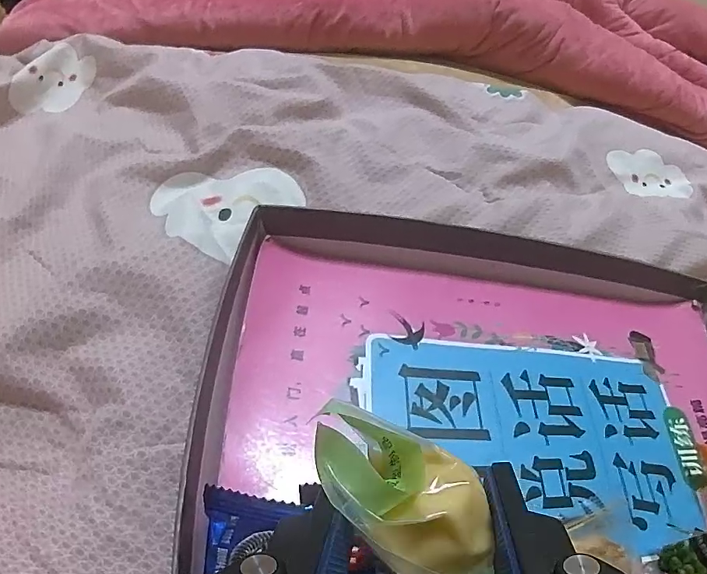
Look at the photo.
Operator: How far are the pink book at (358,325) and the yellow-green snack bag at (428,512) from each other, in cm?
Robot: 14.3cm
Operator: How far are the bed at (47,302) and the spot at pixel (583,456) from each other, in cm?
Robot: 25.6cm
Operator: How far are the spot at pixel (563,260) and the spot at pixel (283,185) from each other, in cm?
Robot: 17.2cm
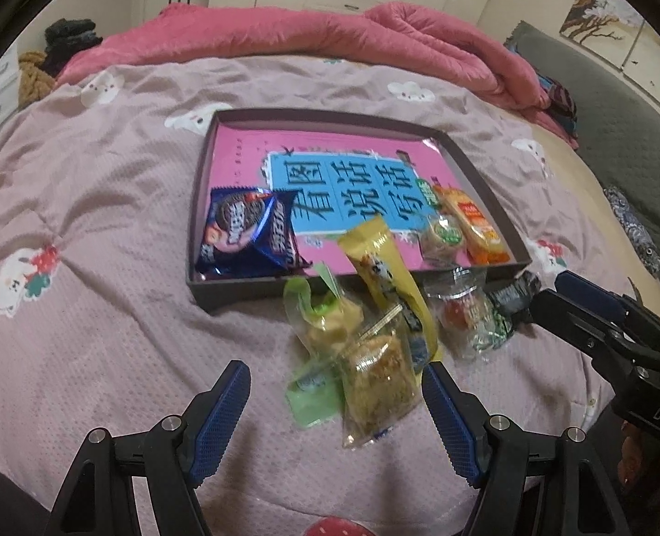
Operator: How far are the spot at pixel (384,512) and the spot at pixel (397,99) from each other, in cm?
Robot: 53.2cm
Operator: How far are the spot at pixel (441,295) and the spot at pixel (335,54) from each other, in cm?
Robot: 69.8cm
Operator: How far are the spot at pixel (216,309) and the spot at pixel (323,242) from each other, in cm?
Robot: 10.0cm
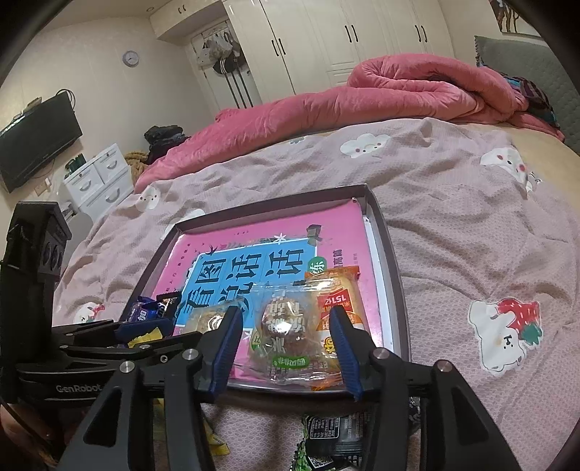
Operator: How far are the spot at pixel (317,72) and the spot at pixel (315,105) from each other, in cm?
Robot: 195.3cm
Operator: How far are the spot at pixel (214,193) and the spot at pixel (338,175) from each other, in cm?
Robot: 23.7cm
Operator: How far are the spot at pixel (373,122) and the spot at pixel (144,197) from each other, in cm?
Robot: 69.8cm
